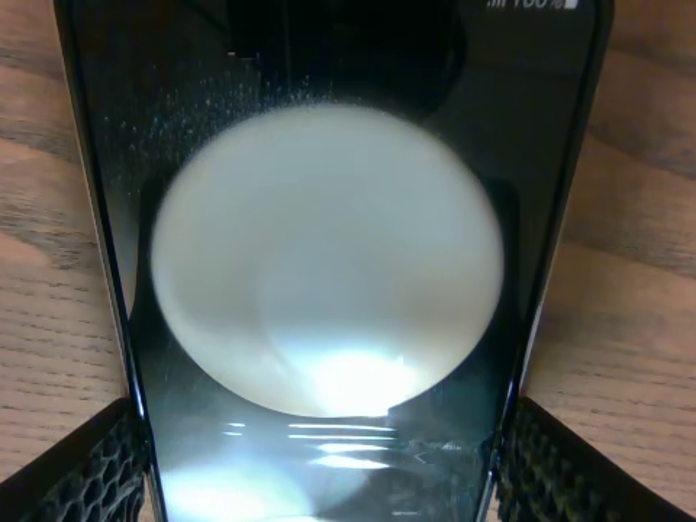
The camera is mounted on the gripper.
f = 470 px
<question>At what distance from the camera does the surface at 322,479 appear? In millimetres, please.</question>
<answer>96</answer>
<question>Depth reading at the surface at 690,479? In millimetres, please.</question>
<answer>107</answer>
<question>Does the surface at 527,225 fall at a range of less than 200 mm from the camera? Yes or no?</question>
<answer>Yes</answer>
<question>How far apart, point to point, are the surface at 209,171 and the phone located at 322,276? In millimetres, please.</question>
<answer>23</answer>
<question>Is the phone located at 322,276 in excess of 60 mm from the lens? Yes or no?</question>
<answer>Yes</answer>
<question>So how far away from us is the surface at 659,284 in this picture? In millimetres, please.</question>
<answer>87</answer>
<question>Is the surface at 209,171 nearer than 100 mm to the camera or not? Yes or no?</question>
<answer>Yes</answer>
